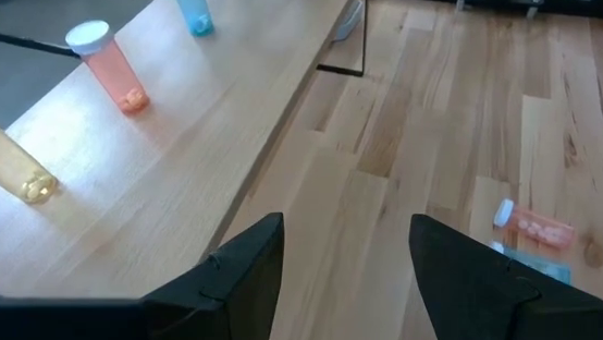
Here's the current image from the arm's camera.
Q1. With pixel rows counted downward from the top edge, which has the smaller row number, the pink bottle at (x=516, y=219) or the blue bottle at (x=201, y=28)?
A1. the blue bottle

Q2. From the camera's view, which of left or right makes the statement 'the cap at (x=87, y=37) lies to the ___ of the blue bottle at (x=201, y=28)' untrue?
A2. right

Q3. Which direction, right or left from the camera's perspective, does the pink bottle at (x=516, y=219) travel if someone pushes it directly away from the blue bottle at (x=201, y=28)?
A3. right

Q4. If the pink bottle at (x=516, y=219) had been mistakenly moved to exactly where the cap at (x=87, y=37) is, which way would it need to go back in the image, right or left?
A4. right

